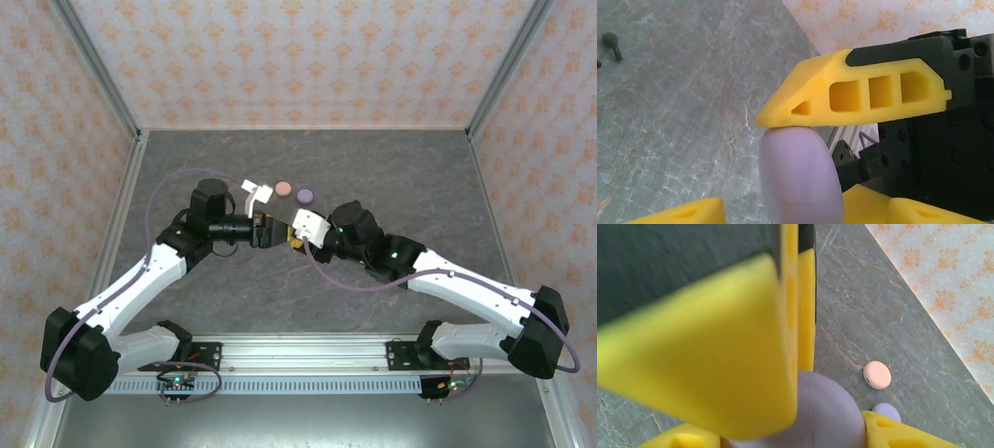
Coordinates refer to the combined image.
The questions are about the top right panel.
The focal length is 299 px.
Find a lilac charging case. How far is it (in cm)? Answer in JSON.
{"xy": [798, 200], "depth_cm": 8.2}
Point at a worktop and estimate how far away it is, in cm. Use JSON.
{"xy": [677, 109], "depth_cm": 35.7}
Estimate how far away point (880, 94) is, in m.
0.104
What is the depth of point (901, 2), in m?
0.650
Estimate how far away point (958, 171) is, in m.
0.127
